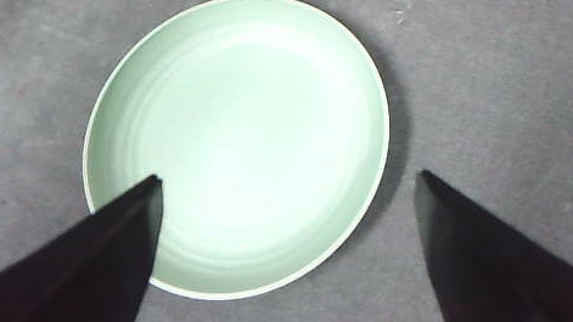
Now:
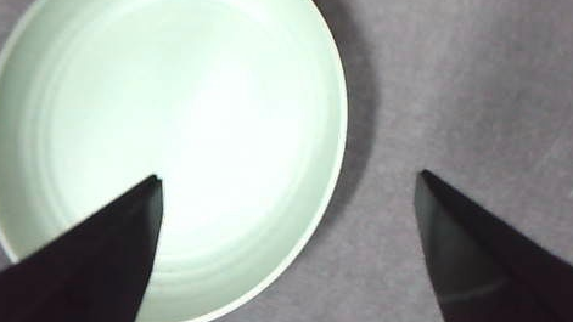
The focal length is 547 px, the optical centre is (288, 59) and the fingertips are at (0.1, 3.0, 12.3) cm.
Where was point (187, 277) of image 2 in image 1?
[248, 264]
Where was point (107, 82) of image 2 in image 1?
[188, 106]
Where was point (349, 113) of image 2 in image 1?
[390, 135]
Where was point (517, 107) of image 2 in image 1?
[522, 140]
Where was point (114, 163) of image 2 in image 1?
[188, 170]
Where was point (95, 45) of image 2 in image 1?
[182, 77]
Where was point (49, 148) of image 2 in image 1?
[136, 157]
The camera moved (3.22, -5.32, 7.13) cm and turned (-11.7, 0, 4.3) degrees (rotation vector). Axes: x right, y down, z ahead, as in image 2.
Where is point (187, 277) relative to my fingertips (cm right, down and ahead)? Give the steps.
In image 1: (248, 264)
Lens distortion: small
Without the rotation = (248, 264) rotated by (11.7, 0, -4.3) degrees = (261, 146)
Shift in y = 146 - 277 = -131 px
Pixels from centre = 146 - 59 = 87 px
Depth = (focal length * move down - pixels from centre * move ahead) / shift = (547 * (-5.32) - 87 * 7.13) / (-131) = (-2910.04 - 620.31) / (-131) = -3530.35 / (-131) = 26.9 cm
Right of the camera = (x - centre x) * depth / focal length = (187 - 288) * 26.9 / 547 = -5.0 cm
Down from the camera = (y - centre y) * depth / focal length = (277 - 59) * 26.9 / 547 = 10.7 cm
Offset = (right, down, depth) - fingertips = (-5.0, 10.7, 26.9) - (0.1, 3.0, 12.3) = (-5.1, 7.7, 14.6) cm
Between the fingers? no
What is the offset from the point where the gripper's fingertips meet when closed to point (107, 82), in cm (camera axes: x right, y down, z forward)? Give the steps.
In image 1: (188, 106)
Lens distortion: small
Without the rotation = (188, 106) rotated by (11.7, 0, -4.3) degrees = (187, 1)
Shift in y = 1 - 82 = -81 px
Pixels from centre = 1 - 59 = -58 px
Depth = (focal length * move down - pixels from centre * move ahead) / shift = (547 * (-5.32) - (-58) * 7.13) / (-81) = (-2910.04 - (-413.54)) / (-81) = -2496.5 / (-81) = 30.8 cm
Right of the camera = (x - centre x) * depth / focal length = (107 - 288) * 30.8 / 547 = -10.2 cm
Down from the camera = (y - centre y) * depth / focal length = (82 - 59) * 30.8 / 547 = 1.3 cm
Offset = (right, down, depth) - fingertips = (-10.2, 1.3, 30.8) - (0.1, 3.0, 12.3) = (-10.3, -1.7, 18.5) cm
Between the fingers? no
